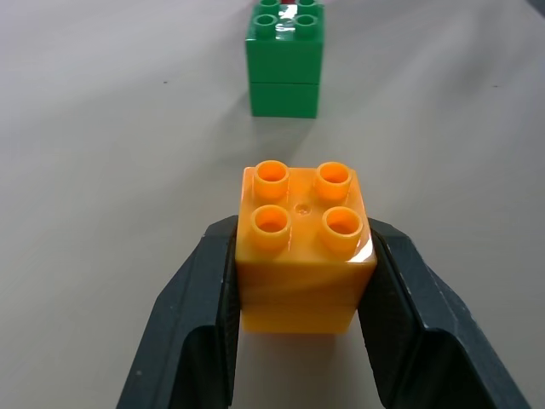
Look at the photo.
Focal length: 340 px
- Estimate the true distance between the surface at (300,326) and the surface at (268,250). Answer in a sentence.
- It's about 0.026 m.
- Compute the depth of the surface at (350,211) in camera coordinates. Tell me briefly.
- Depth: 0.075 m.
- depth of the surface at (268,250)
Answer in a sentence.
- I'd say 0.073 m.
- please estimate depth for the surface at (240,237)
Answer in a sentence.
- It's 0.076 m away.
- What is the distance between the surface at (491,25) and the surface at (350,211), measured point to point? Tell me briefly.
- Estimated: 0.193 m.
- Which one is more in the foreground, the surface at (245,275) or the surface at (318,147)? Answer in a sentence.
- The closer one is the surface at (245,275).
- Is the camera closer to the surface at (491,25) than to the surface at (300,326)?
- no
